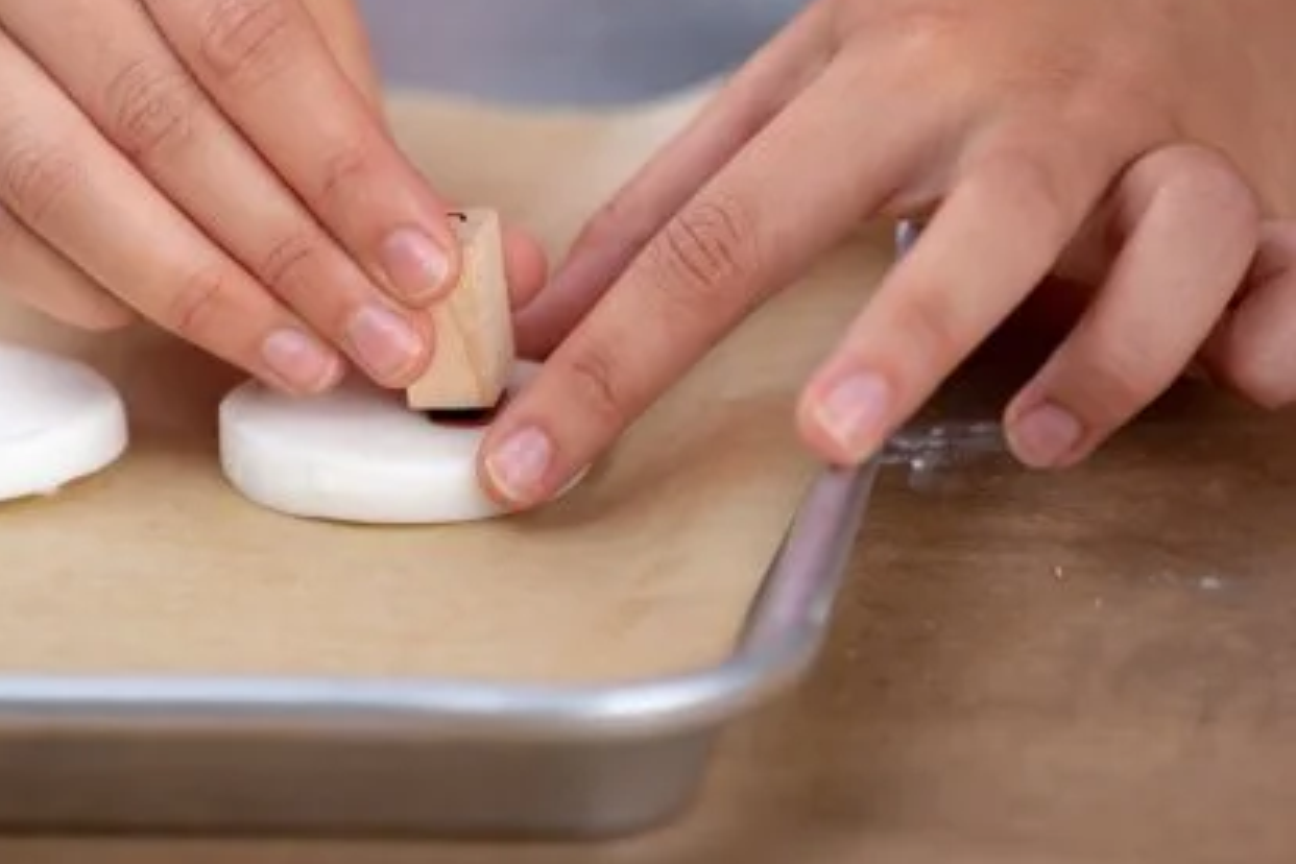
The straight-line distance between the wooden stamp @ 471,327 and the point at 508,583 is 1.8 in.
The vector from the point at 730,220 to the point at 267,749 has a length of 5.6 in.
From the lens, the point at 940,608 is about 26.5 in away.
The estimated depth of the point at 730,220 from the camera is 27.4 in.
